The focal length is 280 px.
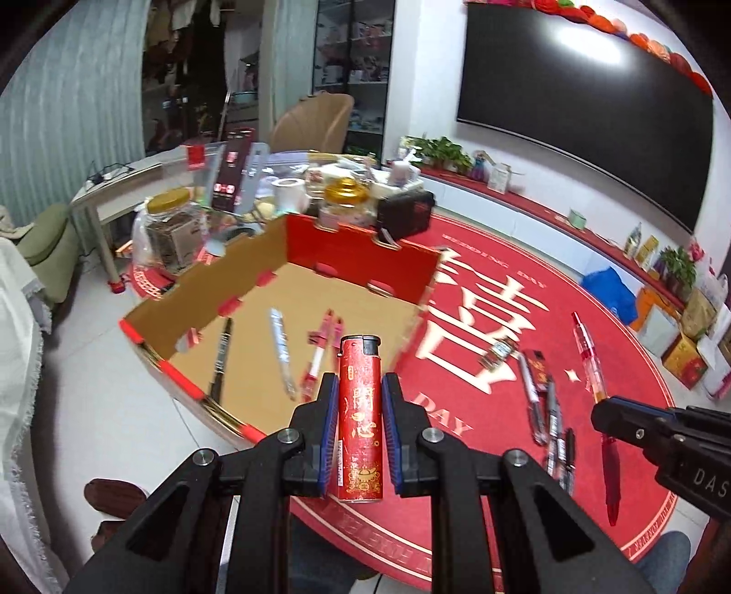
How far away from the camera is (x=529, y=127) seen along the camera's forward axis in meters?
1.243

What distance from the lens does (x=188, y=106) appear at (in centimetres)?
248.0

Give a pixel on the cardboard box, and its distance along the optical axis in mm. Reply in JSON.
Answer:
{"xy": [256, 293], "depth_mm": 384}

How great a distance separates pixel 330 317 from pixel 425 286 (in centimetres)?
13.2

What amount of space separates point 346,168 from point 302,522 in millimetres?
662

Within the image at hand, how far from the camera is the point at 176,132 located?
2629 mm

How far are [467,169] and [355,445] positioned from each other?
2105mm

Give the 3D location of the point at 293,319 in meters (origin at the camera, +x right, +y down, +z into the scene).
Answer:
(-0.083, 0.010, 0.348)

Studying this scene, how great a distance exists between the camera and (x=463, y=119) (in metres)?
1.524

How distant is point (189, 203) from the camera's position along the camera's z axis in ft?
1.572

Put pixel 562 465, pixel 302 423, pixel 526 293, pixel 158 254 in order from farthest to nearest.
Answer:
pixel 158 254 > pixel 526 293 > pixel 562 465 > pixel 302 423

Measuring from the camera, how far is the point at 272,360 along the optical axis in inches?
11.63

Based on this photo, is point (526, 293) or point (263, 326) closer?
point (263, 326)

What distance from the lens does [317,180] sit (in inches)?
23.44

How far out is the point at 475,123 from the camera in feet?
4.861

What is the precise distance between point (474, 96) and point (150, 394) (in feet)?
7.722

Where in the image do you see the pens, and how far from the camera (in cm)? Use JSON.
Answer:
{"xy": [283, 352], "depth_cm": 29.6}

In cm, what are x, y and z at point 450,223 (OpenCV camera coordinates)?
(23.2, -22.5, 65.8)

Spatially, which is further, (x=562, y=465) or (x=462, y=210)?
(x=462, y=210)

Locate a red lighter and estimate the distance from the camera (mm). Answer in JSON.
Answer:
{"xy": [360, 421], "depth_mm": 110}
